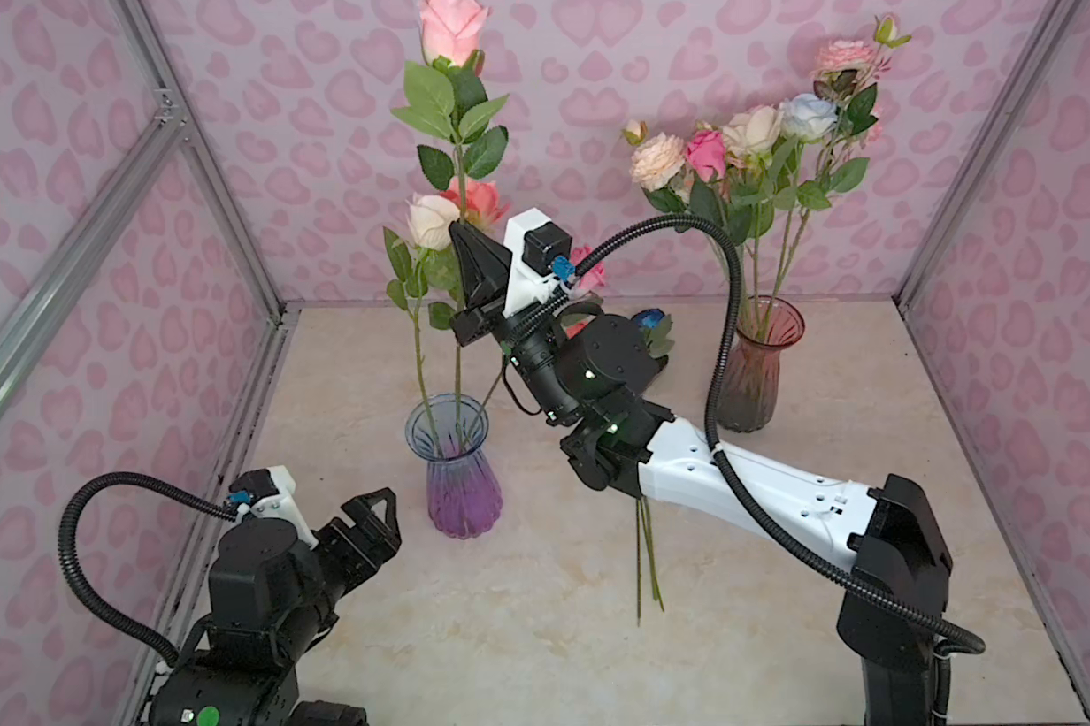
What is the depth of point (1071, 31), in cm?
85.9
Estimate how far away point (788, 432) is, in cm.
105.7
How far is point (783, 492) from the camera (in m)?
0.508
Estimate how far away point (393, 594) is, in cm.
89.2
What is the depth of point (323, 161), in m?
1.045
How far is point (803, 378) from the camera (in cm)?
111.3
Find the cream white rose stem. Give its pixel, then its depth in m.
(760, 127), 0.790 m
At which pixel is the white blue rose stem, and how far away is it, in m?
(802, 171), 0.849 m
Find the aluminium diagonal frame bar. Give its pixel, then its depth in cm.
(159, 127), 91.4 cm
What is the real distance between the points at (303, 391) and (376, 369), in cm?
12.4
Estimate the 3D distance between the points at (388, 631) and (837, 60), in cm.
90.9
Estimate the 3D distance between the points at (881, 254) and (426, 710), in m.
1.041
